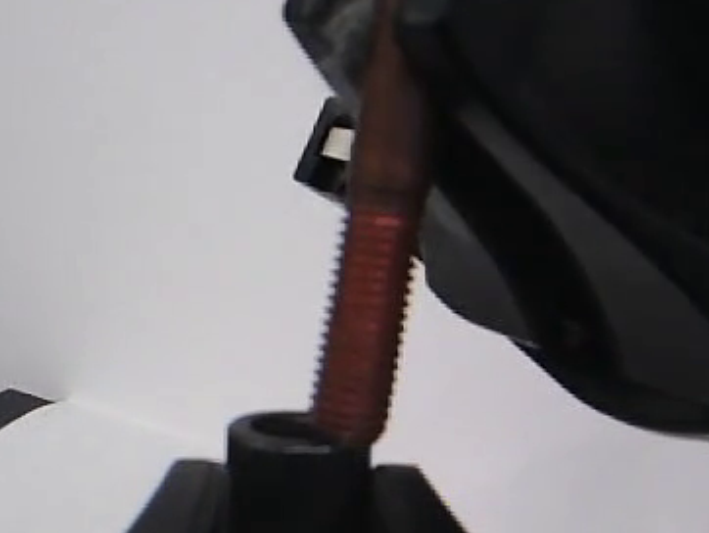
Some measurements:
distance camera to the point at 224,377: 831 millimeters.
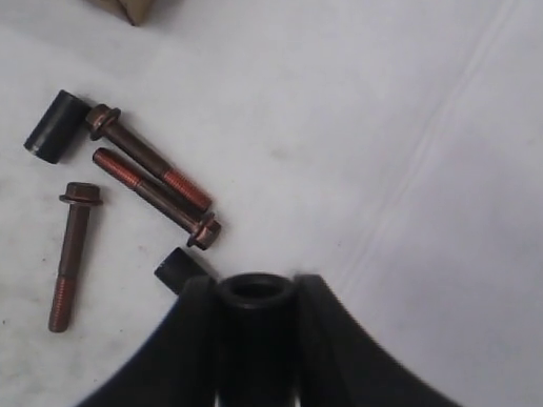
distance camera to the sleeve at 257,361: 106 millimeters.
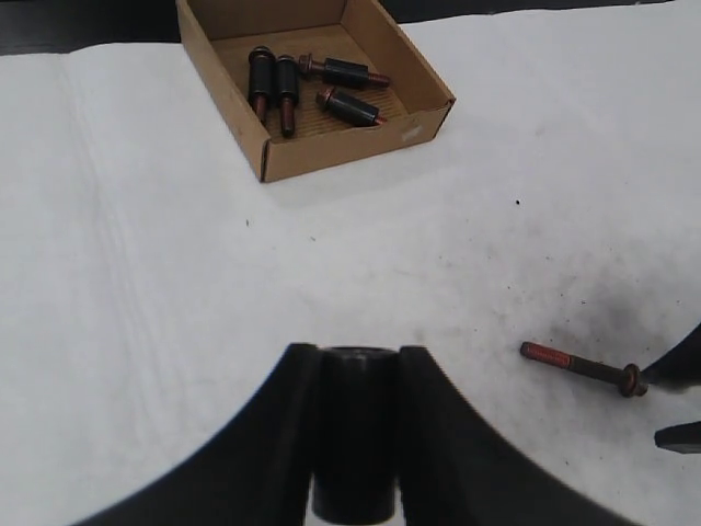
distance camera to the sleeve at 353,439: 108 millimeters.
